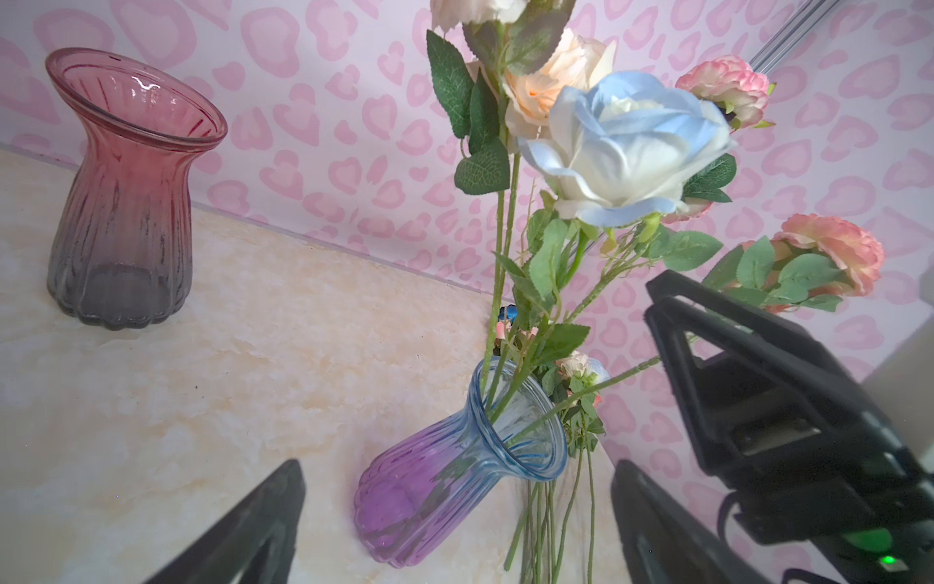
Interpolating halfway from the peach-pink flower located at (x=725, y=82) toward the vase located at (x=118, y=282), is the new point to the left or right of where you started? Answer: left
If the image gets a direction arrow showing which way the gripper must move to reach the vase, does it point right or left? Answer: left
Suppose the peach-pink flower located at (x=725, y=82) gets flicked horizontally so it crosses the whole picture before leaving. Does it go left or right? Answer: left
